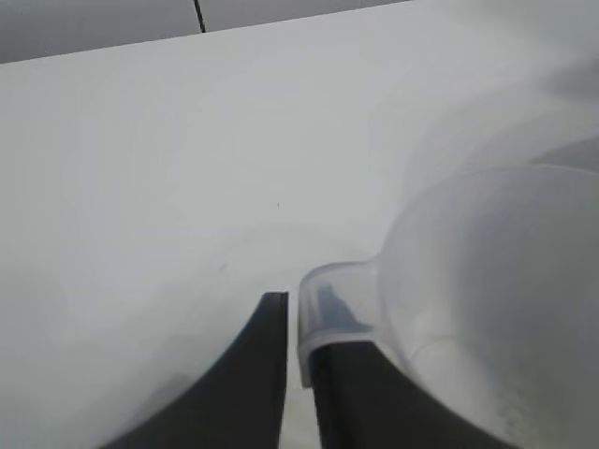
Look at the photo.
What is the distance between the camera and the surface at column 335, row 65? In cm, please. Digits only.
31.3

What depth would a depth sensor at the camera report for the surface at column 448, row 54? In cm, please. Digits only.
30.8

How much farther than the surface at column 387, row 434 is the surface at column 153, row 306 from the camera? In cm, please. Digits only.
13.2

